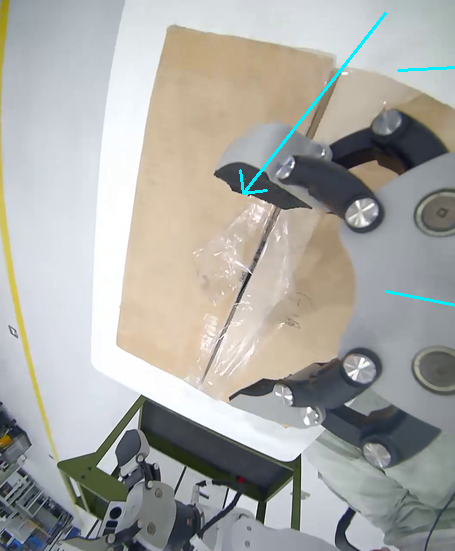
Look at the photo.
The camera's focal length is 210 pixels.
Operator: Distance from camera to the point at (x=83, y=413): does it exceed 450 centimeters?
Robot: no
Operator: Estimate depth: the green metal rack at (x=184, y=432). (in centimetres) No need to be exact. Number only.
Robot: 84
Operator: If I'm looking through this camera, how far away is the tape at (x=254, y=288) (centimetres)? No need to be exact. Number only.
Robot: 18
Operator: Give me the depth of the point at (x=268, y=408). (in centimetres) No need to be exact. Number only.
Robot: 9
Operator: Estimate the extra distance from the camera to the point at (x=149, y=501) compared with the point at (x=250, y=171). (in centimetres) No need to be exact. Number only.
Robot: 15
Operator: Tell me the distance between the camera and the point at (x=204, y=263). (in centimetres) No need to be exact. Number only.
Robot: 19
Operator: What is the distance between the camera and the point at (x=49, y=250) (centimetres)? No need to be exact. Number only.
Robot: 134
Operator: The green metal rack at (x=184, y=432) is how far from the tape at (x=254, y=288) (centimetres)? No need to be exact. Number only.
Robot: 91
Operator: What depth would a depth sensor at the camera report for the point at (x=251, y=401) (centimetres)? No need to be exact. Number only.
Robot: 10
